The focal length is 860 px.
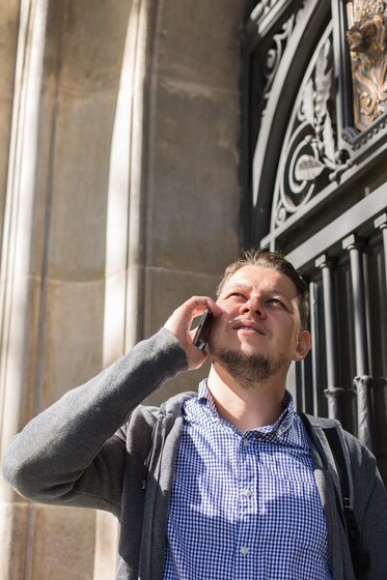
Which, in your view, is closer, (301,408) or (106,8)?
(301,408)

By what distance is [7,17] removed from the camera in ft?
15.6

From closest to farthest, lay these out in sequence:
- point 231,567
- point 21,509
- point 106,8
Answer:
point 231,567 → point 21,509 → point 106,8

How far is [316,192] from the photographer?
12.8 ft

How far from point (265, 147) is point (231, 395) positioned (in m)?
2.20

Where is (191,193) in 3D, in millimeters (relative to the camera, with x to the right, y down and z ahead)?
(-11, -494, 4364)

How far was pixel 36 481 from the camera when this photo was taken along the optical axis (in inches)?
84.7

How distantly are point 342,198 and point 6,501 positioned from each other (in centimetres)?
205

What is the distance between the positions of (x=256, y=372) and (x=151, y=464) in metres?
0.38

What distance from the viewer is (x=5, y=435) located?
4.03 metres

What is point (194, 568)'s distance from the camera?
2.08 m

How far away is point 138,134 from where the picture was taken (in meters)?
4.33

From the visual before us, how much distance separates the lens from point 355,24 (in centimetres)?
363

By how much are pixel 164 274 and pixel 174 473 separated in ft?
6.66

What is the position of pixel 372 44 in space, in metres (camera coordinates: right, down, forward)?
(0.74, -1.02, 3.53)

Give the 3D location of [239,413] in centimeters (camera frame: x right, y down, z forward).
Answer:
(13, 34, 237)

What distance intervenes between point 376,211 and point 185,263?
125 centimetres

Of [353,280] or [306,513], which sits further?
[353,280]

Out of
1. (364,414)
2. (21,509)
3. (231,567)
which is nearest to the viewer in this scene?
(231,567)

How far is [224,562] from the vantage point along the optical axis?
2070mm

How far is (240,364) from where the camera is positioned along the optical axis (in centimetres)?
232

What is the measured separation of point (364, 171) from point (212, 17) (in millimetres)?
1650

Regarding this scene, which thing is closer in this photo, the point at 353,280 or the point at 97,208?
the point at 353,280
